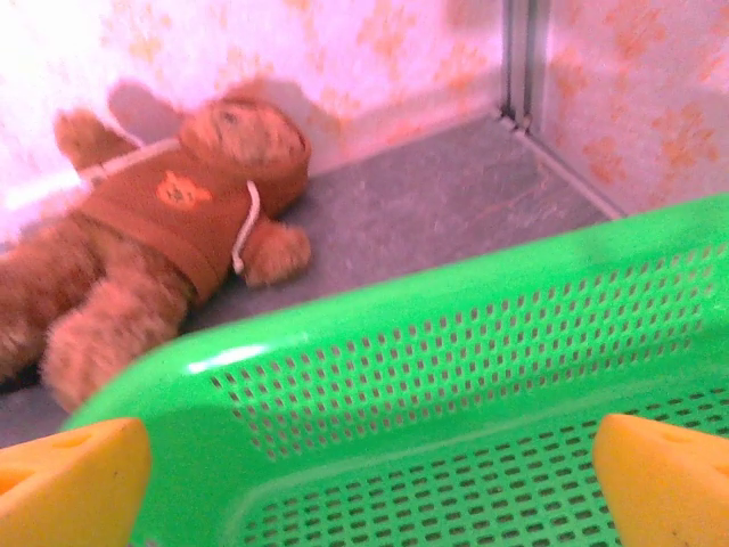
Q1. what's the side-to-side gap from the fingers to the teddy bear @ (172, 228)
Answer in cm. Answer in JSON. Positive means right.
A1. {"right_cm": -14.0}

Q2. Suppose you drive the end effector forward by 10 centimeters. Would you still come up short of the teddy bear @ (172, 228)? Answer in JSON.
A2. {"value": true}

